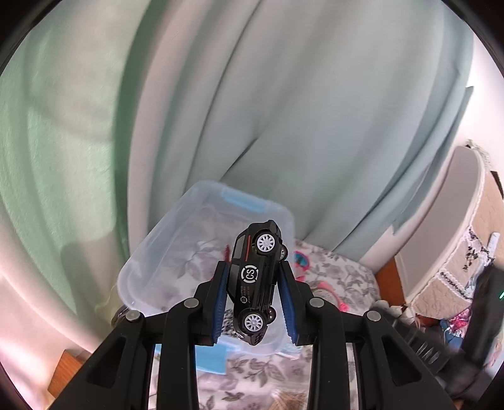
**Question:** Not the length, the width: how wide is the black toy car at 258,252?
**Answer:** 26 millimeters

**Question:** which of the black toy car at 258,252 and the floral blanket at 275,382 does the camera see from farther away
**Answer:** the floral blanket

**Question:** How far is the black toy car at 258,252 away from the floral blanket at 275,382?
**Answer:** 312 millimeters

